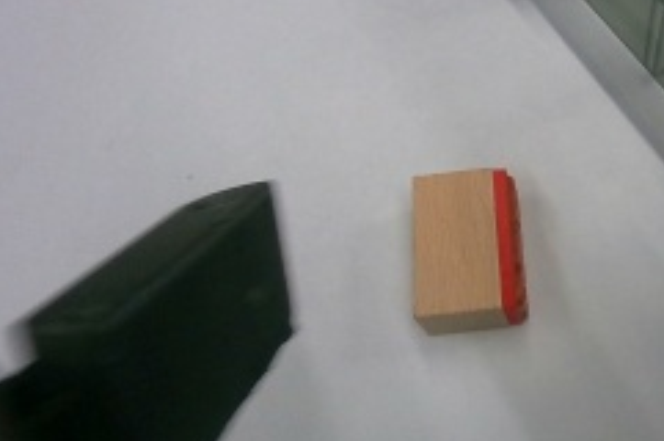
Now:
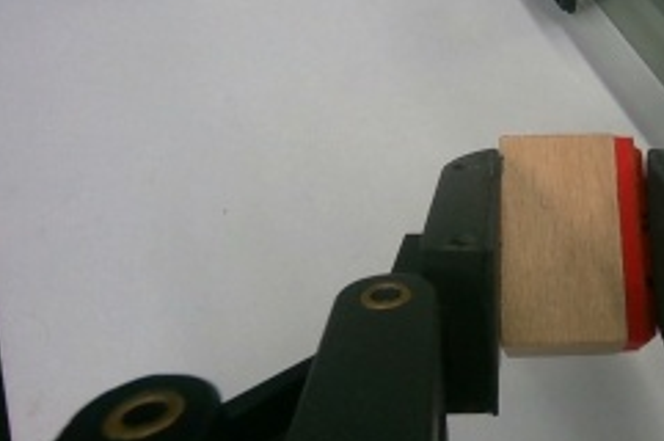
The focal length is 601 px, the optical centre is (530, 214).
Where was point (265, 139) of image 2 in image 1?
[231, 105]
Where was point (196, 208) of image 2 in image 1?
[158, 173]
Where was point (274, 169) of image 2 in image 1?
[240, 134]
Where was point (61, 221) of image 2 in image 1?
[8, 190]
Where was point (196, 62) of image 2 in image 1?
[157, 31]
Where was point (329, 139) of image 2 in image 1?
[298, 105]
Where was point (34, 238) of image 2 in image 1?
out of view
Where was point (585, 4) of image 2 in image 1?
out of view
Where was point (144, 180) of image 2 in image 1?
[101, 147]
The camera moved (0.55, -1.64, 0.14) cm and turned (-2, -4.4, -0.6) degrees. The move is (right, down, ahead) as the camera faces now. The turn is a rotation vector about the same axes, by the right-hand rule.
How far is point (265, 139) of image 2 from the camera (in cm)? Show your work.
In image 1: (231, 105)
Lens distortion: small
Corrected for the turn = (231, 105) rotated by (2, 4.4, 0.6) degrees = (286, 84)
Shift in y = 84 - 139 = -55 px
Pixels from centre = 84 - 214 = -130 px
Depth = (focal length * move down - pixels from centre * move ahead) / shift = (601 * (-1.64) - (-130) * 0.14) / (-55) = (-985.64 - (-18.2)) / (-55) = -967.44 / (-55) = 17.6 cm
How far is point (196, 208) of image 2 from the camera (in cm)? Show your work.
In image 1: (158, 173)
Lens distortion: small
Corrected for the turn = (158, 173) rotated by (2, 4.4, 0.6) degrees = (219, 151)
Shift in y = 151 - 208 = -57 px
Pixels from centre = 151 - 214 = -63 px
Depth = (focal length * move down - pixels from centre * move ahead) / shift = (601 * (-1.64) - (-63) * 0.14) / (-57) = (-985.64 - (-8.82)) / (-57) = -976.82 / (-57) = 17.1 cm
